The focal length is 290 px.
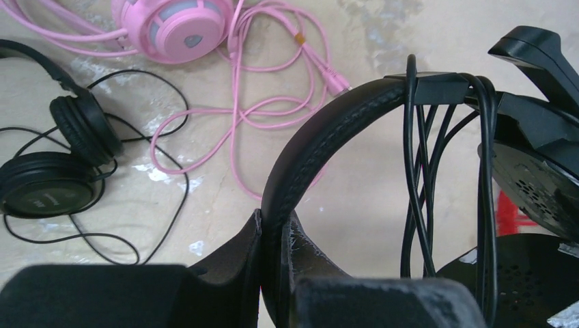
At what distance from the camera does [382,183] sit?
15.19 inches

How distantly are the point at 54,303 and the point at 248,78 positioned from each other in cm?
33.2

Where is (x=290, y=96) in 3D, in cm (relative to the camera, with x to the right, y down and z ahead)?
(-0.4, -8.4, 35.3)

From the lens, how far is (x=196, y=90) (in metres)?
0.326

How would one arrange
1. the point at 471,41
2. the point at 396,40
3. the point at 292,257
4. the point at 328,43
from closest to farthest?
1. the point at 292,257
2. the point at 328,43
3. the point at 396,40
4. the point at 471,41

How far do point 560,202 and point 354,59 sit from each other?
0.926 feet

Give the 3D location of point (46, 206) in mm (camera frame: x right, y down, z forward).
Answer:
(-223, 35, 261)

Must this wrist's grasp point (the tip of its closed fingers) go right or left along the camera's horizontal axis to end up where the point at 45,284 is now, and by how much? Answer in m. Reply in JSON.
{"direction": "left", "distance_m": 0.020}

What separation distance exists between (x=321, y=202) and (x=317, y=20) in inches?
8.82

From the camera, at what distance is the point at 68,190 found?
0.843 feet

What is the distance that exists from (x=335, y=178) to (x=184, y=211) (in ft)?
0.601

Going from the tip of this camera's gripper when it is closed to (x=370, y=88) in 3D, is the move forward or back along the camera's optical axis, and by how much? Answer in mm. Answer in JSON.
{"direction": "back", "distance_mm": 37}

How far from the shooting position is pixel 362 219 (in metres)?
0.379

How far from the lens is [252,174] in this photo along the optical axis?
343 mm

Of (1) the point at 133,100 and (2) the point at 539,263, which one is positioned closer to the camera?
(2) the point at 539,263

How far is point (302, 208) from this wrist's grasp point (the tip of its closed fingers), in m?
0.213

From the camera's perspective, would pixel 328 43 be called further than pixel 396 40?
No

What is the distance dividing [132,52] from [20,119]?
132 mm

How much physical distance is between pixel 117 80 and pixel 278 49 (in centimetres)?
18.0

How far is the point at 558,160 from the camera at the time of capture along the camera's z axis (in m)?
0.129

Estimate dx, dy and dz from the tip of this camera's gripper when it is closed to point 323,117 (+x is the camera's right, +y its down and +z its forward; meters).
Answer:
(0.019, -0.044, -0.034)

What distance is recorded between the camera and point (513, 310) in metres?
0.148

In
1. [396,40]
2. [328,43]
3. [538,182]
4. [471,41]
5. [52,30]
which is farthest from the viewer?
[471,41]

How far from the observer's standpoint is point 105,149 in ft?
0.843

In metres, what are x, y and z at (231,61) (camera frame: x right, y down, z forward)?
(-0.070, -0.118, 0.330)

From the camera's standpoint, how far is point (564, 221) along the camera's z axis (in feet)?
0.507

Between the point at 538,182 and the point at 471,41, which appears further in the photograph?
the point at 471,41
